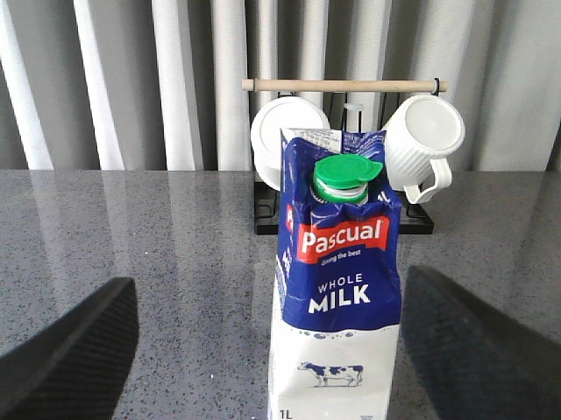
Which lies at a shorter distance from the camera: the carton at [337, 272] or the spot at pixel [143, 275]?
Should be the carton at [337, 272].
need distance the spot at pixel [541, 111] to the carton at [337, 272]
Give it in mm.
Estimated: 610 mm.
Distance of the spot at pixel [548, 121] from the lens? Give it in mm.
I'd estimate 682 mm.
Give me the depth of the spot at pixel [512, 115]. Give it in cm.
69.2 cm, roughly.
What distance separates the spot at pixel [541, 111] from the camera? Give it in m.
That's 0.678 m.
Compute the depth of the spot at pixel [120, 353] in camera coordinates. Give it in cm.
Somewhere near 9.0 cm.
